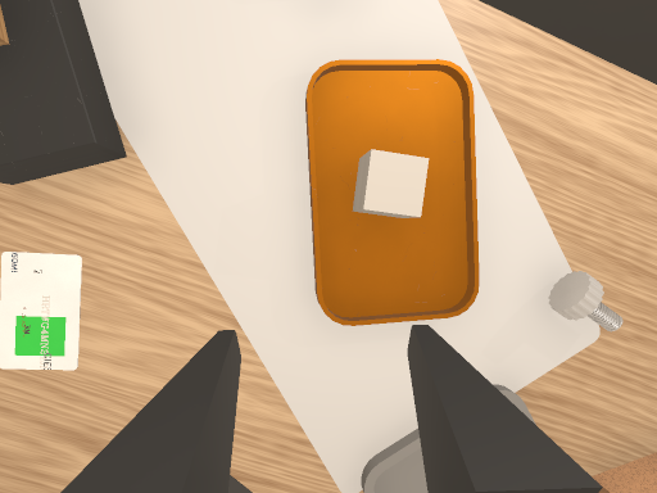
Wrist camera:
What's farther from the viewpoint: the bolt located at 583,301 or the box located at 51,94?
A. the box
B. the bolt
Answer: B. the bolt
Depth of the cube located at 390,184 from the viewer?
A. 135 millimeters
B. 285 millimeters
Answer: B. 285 millimeters
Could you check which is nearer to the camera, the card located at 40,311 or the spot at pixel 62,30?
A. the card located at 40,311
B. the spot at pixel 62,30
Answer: B. the spot at pixel 62,30
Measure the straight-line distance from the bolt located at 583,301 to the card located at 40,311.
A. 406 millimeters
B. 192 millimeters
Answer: A. 406 millimeters
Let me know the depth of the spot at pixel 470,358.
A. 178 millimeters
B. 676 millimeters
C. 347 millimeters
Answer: C. 347 millimeters
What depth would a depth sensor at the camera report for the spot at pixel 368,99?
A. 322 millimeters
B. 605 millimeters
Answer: A. 322 millimeters
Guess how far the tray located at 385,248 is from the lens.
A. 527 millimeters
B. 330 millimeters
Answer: B. 330 millimeters
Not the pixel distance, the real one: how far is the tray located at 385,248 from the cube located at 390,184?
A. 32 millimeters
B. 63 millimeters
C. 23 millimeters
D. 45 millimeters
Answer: B. 63 millimeters
